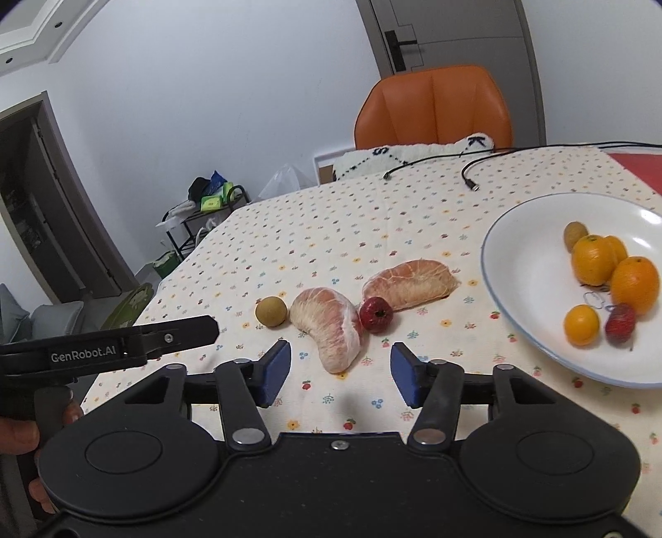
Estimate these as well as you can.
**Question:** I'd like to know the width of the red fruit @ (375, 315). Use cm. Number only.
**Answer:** 2.5

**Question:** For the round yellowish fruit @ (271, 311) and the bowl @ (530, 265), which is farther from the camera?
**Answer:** round yellowish fruit

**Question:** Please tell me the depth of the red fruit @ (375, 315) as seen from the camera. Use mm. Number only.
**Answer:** 218

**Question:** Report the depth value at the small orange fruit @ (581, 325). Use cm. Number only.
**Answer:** 14.0

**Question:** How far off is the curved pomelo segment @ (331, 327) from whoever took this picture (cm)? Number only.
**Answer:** 22.2

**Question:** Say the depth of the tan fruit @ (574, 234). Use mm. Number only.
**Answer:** 201

